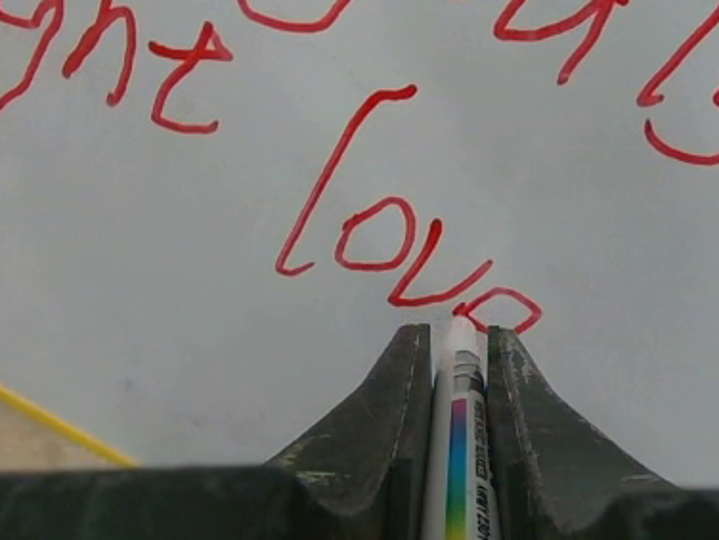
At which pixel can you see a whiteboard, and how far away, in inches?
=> (645, 242), 6 inches
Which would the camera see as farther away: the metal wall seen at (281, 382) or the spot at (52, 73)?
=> Not found
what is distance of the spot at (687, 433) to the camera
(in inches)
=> 7 inches
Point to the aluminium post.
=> No aluminium post in this image
